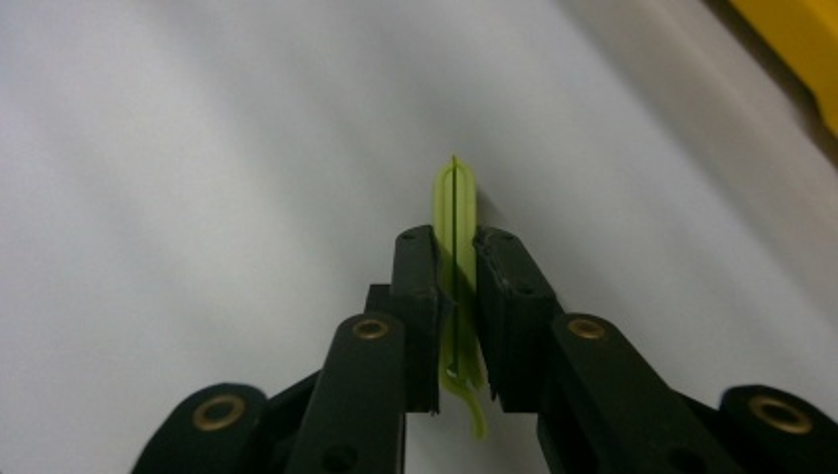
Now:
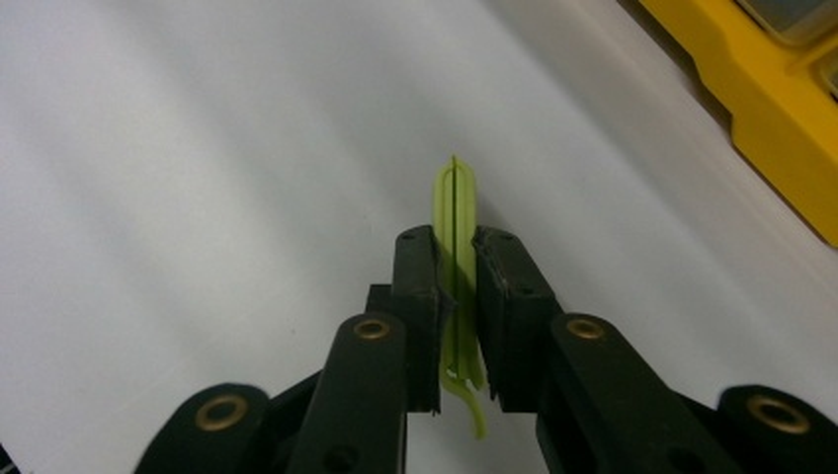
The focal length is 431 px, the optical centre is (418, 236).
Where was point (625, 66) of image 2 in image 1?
[728, 98]
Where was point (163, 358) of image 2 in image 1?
hidden
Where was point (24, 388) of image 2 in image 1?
[60, 457]
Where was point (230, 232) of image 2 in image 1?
[290, 280]
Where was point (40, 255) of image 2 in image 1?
[78, 303]
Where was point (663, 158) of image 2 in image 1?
[770, 206]
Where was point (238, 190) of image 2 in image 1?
[298, 233]
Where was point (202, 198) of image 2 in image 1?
[259, 241]
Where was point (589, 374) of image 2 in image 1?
on the gripper
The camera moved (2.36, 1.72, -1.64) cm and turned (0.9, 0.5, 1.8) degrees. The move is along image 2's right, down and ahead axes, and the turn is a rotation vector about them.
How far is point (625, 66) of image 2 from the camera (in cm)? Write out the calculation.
Match in image 1: (728, 98)
Lens distortion: small
Corrected for the turn = (728, 98) rotated by (-0.9, -0.5, -1.8) degrees = (716, 97)
Disparity in x = 716 − 625 = 91 px
Pixels from centre = 716 − 418 = 298 px
Depth = (focal length × move right − pixels from centre × move ahead) ÷ disparity = (431 × 2.36 − 298 × (-1.64)) ÷ 91 = (1017.16 − (-488.72)) ÷ 91 = 1505.88 ÷ 91 = 16.5 cm
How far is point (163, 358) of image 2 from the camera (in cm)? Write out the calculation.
Match in image 1: hidden, so can't triangulate
Depth ≈ 13.0 cm
